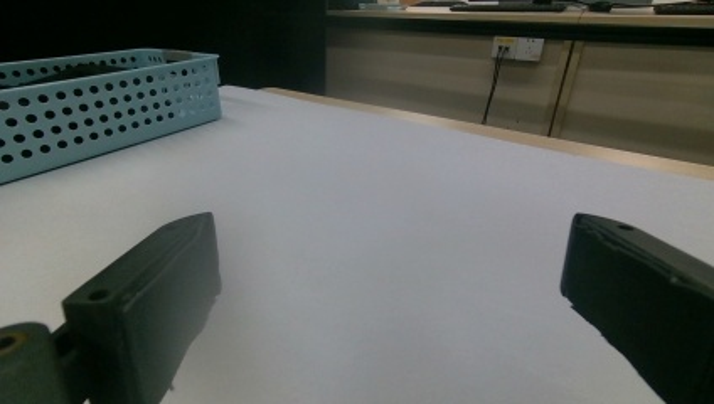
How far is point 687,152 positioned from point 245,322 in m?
1.532

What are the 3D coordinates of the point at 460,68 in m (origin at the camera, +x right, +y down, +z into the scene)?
(0.411, -0.527, 1.443)

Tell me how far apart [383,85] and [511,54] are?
1.826 feet

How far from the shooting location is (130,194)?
1.087 feet

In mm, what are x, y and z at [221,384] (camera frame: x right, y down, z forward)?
(-63, 86, 170)

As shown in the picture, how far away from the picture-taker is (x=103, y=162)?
1.291 feet

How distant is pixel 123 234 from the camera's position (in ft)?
0.907

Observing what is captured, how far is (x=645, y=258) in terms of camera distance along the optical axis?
0.069 metres

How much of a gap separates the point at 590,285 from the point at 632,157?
1.471ft

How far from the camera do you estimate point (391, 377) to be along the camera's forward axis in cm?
17.1

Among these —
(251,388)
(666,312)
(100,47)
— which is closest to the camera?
(666,312)

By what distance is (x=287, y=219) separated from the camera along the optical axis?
0.950 ft

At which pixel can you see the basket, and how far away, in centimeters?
[103, 93], 38.5 centimeters

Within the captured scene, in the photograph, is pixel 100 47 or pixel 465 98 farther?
pixel 465 98

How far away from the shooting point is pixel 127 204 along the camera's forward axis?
316 millimetres

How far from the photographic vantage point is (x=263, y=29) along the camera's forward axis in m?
1.143

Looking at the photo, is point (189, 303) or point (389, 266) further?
point (389, 266)

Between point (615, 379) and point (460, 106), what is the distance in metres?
1.458
